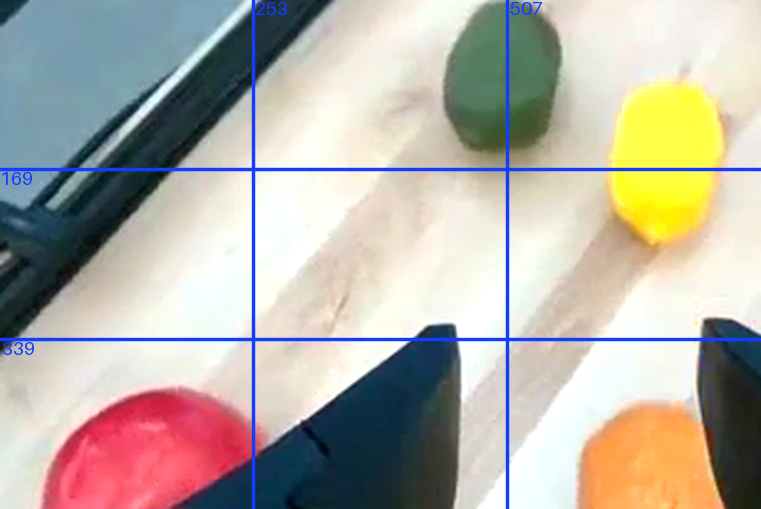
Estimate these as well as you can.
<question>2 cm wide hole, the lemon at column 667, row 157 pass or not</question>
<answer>no</answer>
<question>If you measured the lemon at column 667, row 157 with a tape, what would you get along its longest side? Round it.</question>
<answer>7 cm</answer>
